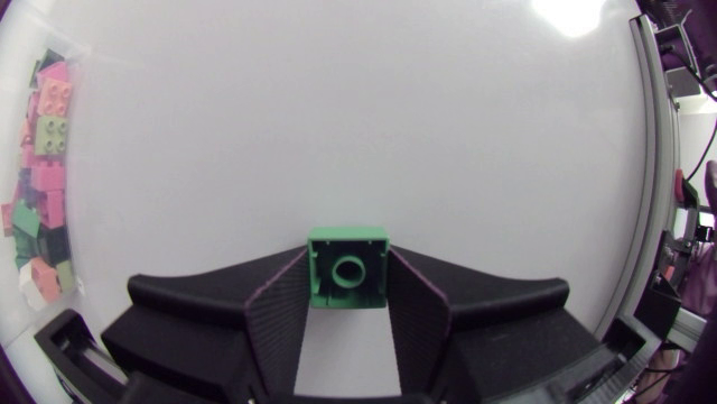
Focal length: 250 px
Prompt: Give me the range from the camera to the surface at 360,170.
Response: approx. 4.6 inches

Prompt: Report the depth value at the surface at 454,143.
Response: approx. 4.6 inches

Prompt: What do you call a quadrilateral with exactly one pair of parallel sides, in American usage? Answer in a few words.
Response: A trapezoid

Prompt: What's the z-distance of the surface at 234,241 from the camera?
Response: approx. 4.7 inches

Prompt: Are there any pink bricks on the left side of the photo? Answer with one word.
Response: Yes

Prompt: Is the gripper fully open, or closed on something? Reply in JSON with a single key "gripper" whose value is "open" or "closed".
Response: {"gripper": "closed"}

Prompt: depth of the green duplo brick at 348,266
Response: approx. 4.0 inches

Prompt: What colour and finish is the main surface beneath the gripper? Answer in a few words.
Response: Plain, smooth white

